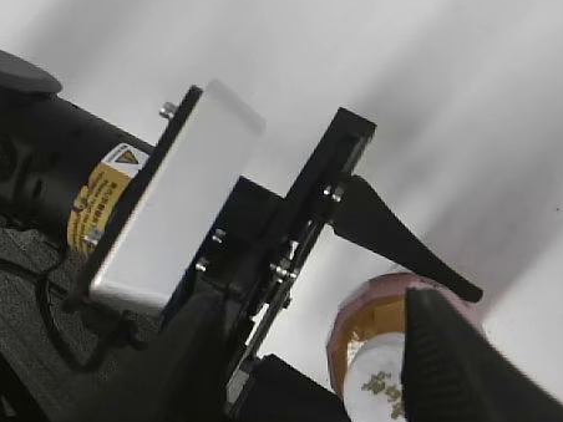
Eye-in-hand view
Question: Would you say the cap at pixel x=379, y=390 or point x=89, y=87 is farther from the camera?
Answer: Point x=89, y=87 sits farther back.

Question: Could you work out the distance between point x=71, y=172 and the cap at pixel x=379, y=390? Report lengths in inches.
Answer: Around 5.7 in.

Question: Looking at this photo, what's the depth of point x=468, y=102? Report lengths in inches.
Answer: Somewhere near 15.3 in.

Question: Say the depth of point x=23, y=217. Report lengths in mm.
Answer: Estimated at 257 mm.

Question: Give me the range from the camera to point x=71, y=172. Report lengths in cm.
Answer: About 24.4 cm from the camera.

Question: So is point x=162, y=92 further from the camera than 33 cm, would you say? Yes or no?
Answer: yes

